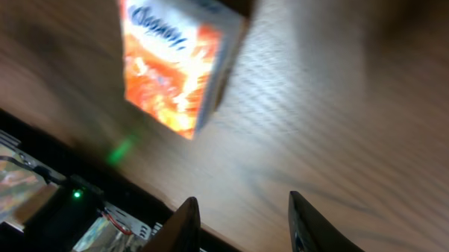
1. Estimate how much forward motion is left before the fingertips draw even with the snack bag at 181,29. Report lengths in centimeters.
3.7
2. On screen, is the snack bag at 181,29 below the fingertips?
No
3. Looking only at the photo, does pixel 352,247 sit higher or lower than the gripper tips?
Lower
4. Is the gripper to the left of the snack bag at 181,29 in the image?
No
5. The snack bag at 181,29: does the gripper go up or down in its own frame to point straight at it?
up
